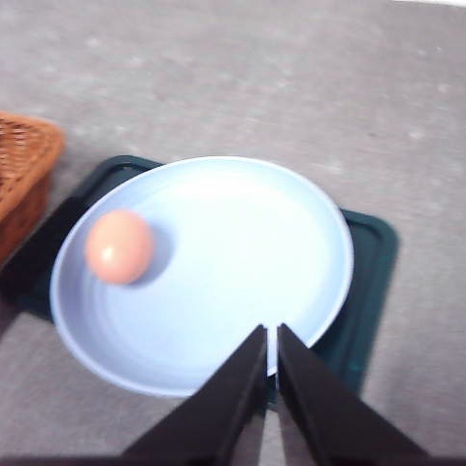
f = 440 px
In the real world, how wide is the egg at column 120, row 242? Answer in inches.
Width-wise, the egg at column 120, row 242 comes in at 1.7 in.
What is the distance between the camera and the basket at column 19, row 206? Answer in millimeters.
The distance from the camera to the basket at column 19, row 206 is 323 mm.
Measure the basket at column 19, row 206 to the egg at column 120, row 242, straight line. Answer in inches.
A string stretched from the basket at column 19, row 206 to the egg at column 120, row 242 would measure 3.8 in.
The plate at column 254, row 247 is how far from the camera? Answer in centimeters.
The plate at column 254, row 247 appears at a camera distance of 32.8 cm.
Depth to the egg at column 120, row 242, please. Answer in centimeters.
In camera coordinates, the egg at column 120, row 242 has a depth of 28.6 cm.
